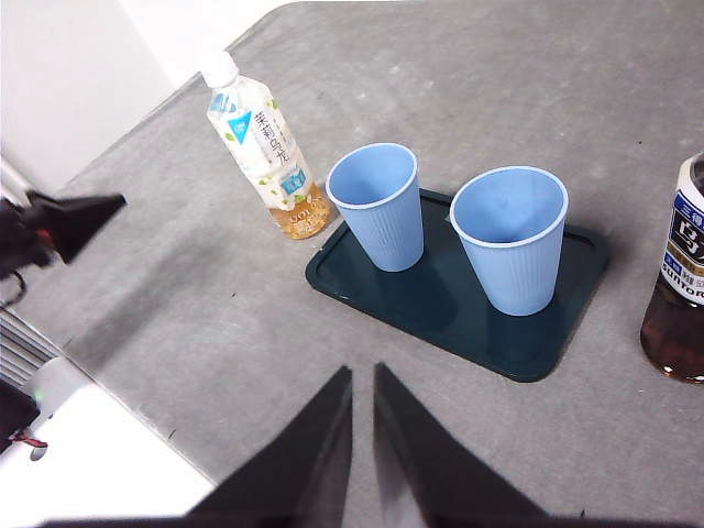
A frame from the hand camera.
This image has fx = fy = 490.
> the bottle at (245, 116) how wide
0.059 metres
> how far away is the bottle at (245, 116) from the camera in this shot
0.429 metres
